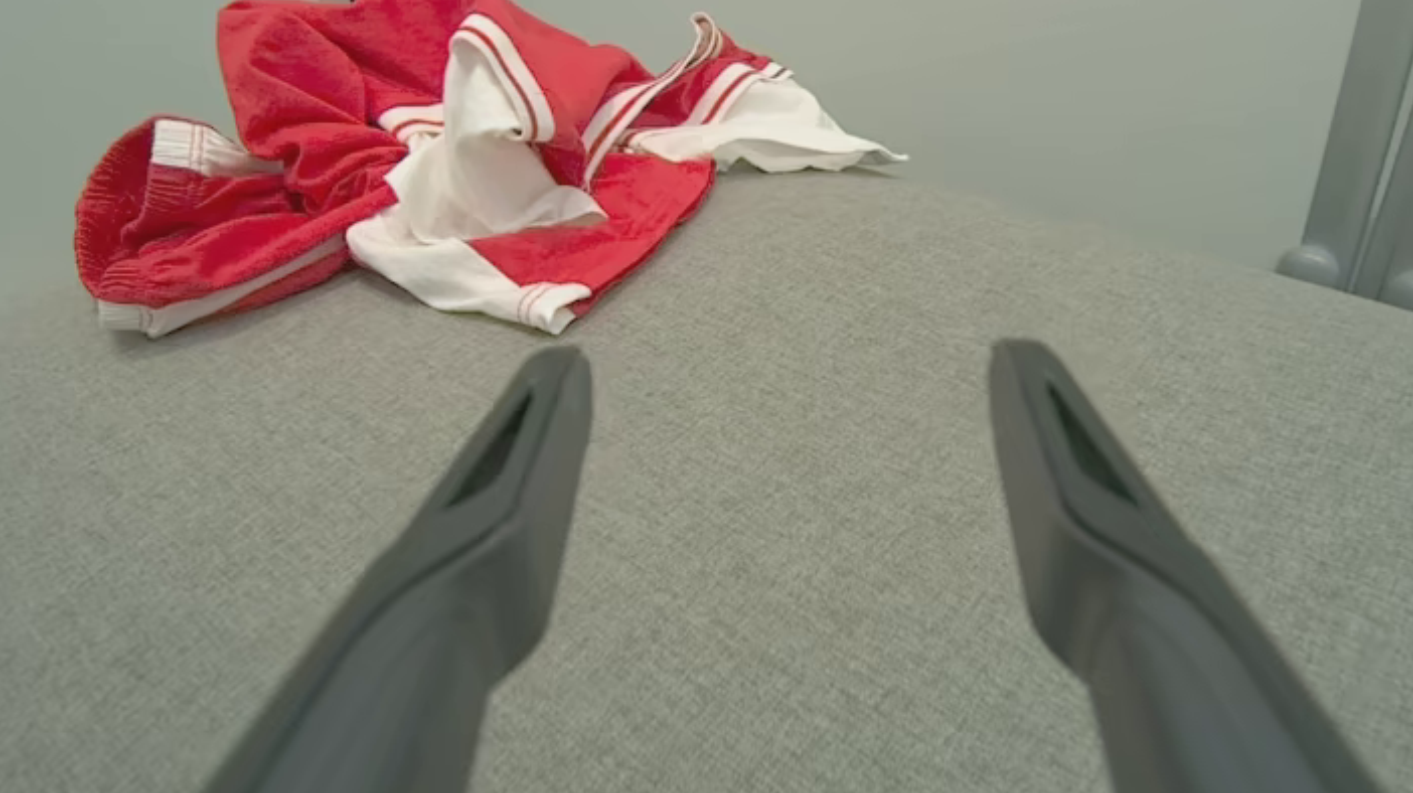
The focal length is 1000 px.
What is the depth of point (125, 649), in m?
0.258
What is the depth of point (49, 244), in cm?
81.7
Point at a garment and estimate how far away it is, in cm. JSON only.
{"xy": [469, 153], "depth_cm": 38.4}
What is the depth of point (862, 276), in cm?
38.8
